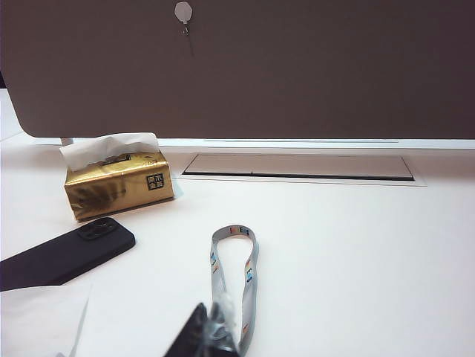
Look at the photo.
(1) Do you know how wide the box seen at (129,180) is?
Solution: 72 millimeters
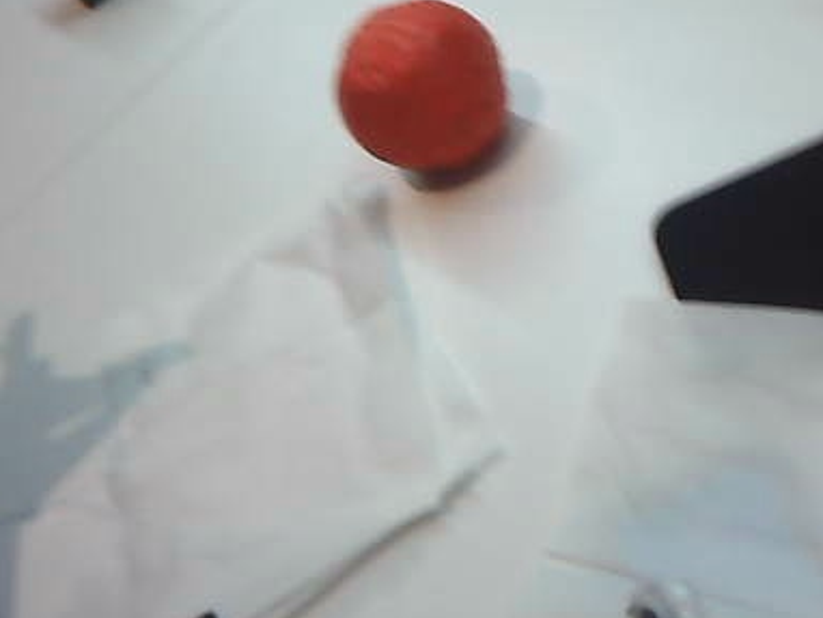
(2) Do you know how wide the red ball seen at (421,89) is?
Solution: 69 millimeters
